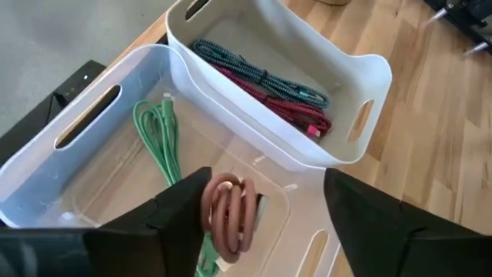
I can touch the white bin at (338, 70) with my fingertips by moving nine centimetres to the right, three centimetres up and twenty centimetres forward.
